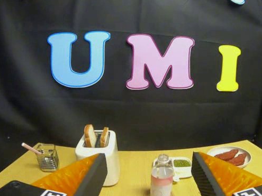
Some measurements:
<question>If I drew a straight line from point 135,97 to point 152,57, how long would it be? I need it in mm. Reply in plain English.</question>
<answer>Point 135,97 and point 152,57 are 240 millimetres apart.</answer>
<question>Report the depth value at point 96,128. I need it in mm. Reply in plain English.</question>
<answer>Point 96,128 sits 835 millimetres from the camera.</answer>
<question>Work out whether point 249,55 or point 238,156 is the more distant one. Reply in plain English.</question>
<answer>In terms of distance to the camera, between point 249,55 and point 238,156 the larger belongs to point 249,55.</answer>
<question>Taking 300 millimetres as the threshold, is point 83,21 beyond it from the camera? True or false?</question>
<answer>true</answer>
